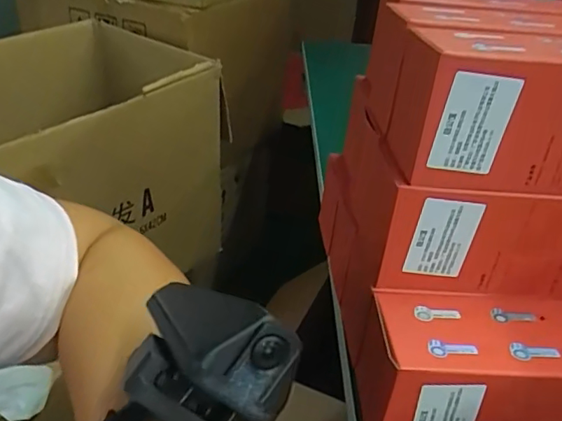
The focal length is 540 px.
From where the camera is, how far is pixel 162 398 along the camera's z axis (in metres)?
0.159

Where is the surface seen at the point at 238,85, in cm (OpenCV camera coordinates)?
(-14.0, -40.6, 175.2)

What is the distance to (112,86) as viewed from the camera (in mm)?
1110

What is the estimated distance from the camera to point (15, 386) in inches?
30.68

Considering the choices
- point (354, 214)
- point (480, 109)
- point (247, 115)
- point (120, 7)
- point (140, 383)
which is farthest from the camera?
point (247, 115)

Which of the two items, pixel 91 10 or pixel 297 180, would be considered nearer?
pixel 91 10

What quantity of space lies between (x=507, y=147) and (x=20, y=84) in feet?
3.728

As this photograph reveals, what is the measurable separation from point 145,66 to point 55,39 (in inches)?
10.39

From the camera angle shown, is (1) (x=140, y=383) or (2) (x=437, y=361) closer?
(1) (x=140, y=383)

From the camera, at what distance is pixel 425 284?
393 millimetres

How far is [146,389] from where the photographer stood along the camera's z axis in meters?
0.158

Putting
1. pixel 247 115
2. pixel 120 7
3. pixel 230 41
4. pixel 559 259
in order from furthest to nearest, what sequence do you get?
pixel 247 115
pixel 230 41
pixel 120 7
pixel 559 259

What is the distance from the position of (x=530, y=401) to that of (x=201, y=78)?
2.328ft

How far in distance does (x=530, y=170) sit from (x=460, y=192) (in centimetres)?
4.3

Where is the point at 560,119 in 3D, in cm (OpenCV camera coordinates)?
(16.7, -5.4, 33.0)

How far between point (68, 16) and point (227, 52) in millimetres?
436

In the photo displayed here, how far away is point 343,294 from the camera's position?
1.697ft

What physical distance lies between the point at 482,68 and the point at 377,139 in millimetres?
129

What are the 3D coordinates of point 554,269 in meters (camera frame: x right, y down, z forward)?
(0.193, 0.042, 0.386)

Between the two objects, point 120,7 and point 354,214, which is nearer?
point 354,214

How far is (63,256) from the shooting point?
272 millimetres

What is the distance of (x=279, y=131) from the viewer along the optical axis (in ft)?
6.214

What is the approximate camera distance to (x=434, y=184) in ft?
1.152
